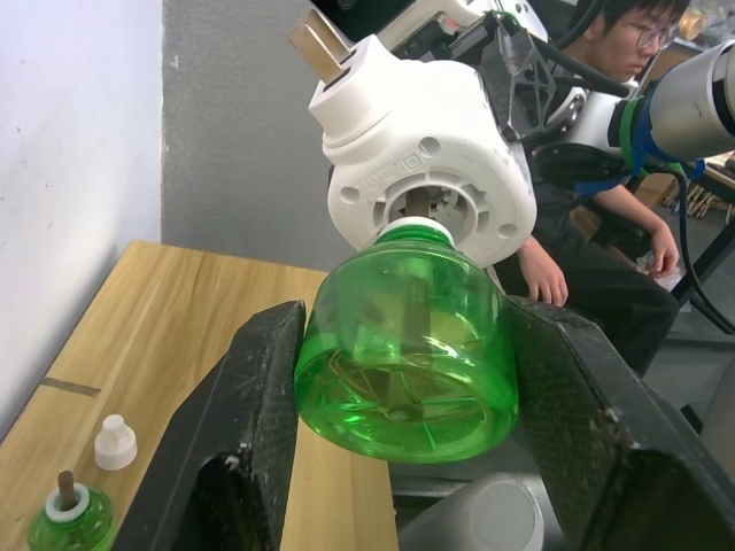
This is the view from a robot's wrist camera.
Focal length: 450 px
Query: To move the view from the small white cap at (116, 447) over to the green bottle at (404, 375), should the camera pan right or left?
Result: Right.
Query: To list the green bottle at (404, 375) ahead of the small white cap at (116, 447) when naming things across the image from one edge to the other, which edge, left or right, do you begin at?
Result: Right.
